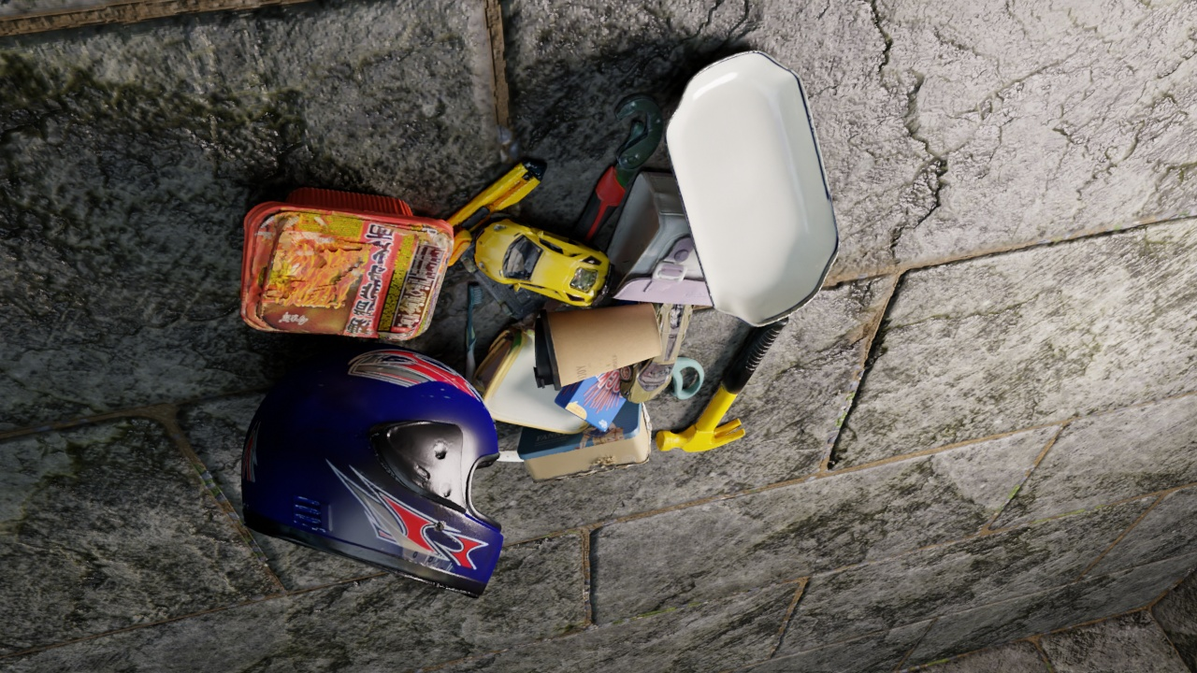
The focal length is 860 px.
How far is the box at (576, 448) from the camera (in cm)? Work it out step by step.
Edges: (518, 456), (651, 429)
Physical span parallel to the image plane: about 18.1 cm
Apparent span = sqrt((651 - 518)^2 + (456 - 429)^2) = 136 px
Distance from the camera = focal length * physical span / apparent span = 860 * 18.1 / 136 = 114.5 cm
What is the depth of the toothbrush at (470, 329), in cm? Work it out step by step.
Edges: (475, 283), (469, 379)
Physical span parallel to the image plane: about 11.5 cm
Apparent span = sqrt((475 - 469)^2 + (379 - 283)^2) = 96 px
Distance from the camera = focal length * physical span / apparent span = 860 * 11.5 / 96 = 103.0 cm
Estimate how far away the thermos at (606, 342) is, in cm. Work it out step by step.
Edges: (535, 352), (660, 340)
Physical span parallel to the image plane: about 14.1 cm
Apparent span = sqrt((660 - 535)^2 + (352 - 340)^2) = 126 px
Distance from the camera = focal length * physical span / apparent span = 860 * 14.1 / 126 = 96.2 cm
